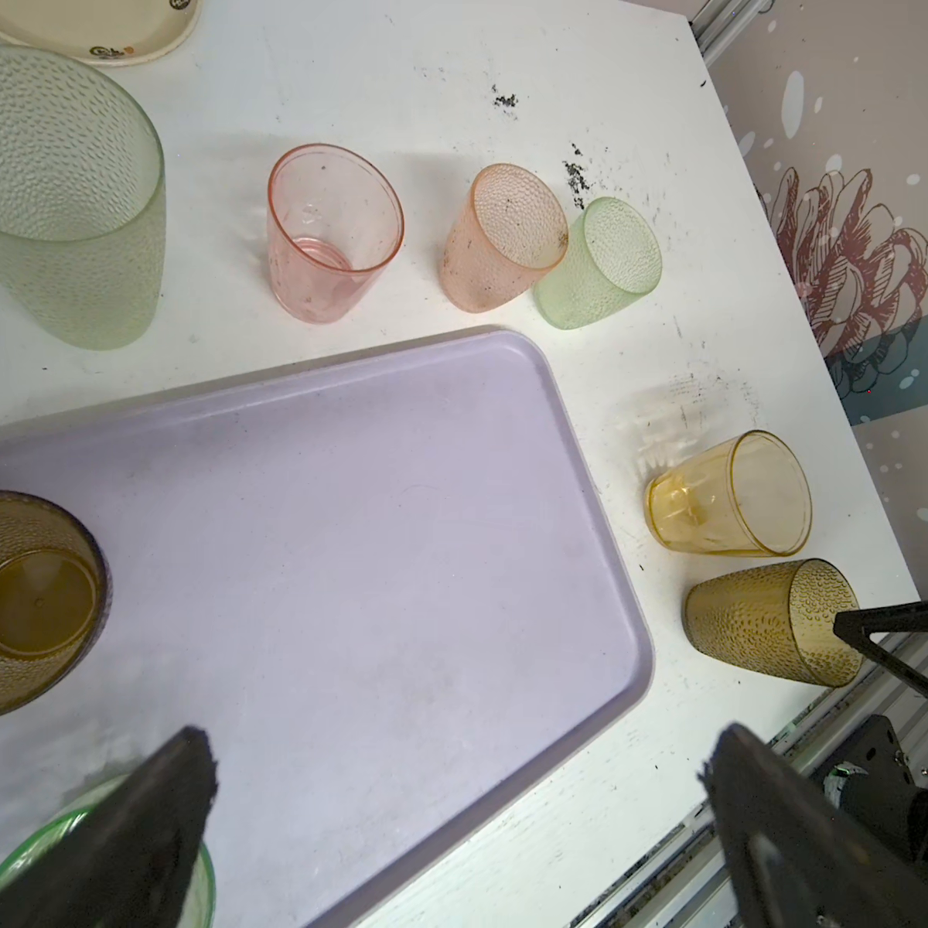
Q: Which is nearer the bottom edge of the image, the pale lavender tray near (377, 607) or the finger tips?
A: The finger tips are closer to the bottom edge than the pale lavender tray near (377, 607).
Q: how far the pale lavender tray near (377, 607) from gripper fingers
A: 9.0 in in a straight line.
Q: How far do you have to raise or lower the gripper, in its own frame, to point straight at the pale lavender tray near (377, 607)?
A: The gripper should go 5.2 in down.
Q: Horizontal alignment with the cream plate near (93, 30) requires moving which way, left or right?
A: left
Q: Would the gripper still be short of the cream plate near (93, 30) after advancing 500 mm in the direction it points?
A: no
